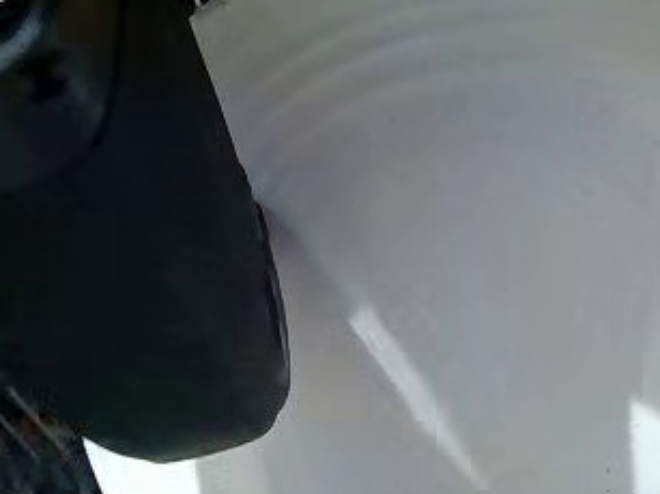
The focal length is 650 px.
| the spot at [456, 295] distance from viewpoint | 12 cm |
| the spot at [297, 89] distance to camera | 10 cm |
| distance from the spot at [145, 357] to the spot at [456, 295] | 7 cm |
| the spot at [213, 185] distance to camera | 7 cm |
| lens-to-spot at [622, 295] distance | 12 cm |
